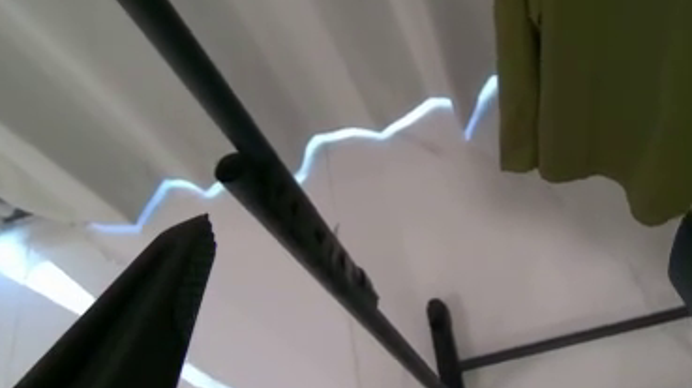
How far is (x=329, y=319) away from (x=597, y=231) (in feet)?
1.76

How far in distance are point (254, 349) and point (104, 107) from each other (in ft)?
1.83

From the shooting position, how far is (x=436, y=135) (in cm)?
133.0

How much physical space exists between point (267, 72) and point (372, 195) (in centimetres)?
33.0

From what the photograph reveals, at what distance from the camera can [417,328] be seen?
111.0 centimetres

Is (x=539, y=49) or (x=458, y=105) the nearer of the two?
(x=539, y=49)

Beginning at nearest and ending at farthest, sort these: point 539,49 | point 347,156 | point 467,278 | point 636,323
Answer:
point 539,49
point 636,323
point 467,278
point 347,156

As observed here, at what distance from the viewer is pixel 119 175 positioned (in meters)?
1.40

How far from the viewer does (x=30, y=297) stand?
1.48 metres

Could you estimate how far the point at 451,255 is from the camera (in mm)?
1170

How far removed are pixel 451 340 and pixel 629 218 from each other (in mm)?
397

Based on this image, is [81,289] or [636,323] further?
[81,289]

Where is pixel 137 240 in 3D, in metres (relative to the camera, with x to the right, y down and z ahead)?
(-0.480, 0.113, 1.456)

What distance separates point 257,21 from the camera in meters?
1.13

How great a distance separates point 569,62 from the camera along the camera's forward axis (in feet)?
1.57

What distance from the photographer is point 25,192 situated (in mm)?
1409

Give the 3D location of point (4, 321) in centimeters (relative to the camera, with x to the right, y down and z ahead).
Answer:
(-79.6, 30.2, 146.3)

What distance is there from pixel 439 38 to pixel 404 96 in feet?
0.69

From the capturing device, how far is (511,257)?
3.684ft

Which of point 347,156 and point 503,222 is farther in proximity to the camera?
point 347,156

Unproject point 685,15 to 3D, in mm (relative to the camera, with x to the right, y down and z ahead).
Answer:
(226, -119, 397)

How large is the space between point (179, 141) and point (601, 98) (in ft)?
3.33

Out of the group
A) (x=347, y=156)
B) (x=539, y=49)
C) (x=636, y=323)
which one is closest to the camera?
(x=539, y=49)
